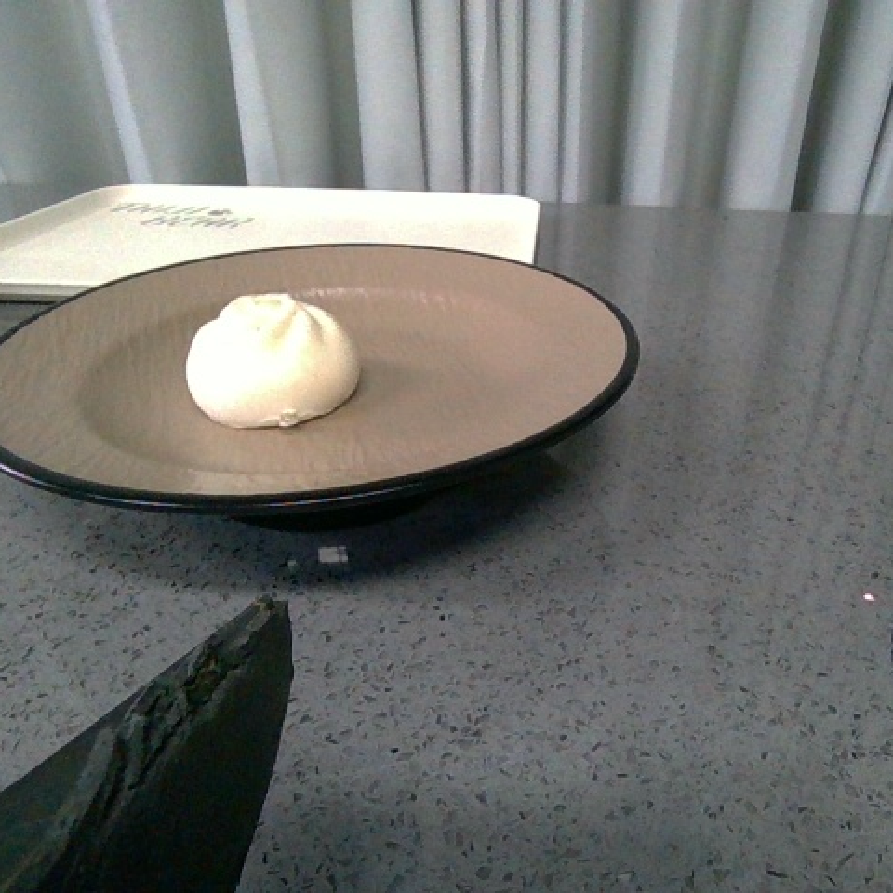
For lining up with the cream-white pleated bun, which lateral direction is correct for the gripper? left
which way from the plate seen at (492, 354) are the jaws in the image, right or left? right
